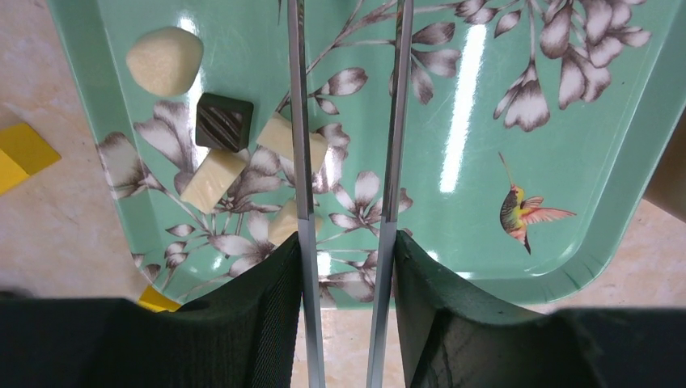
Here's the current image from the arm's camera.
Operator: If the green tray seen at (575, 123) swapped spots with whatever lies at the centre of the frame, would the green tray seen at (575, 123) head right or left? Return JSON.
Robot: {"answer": "left"}
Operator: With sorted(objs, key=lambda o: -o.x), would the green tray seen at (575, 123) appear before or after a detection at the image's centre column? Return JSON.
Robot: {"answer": "before"}
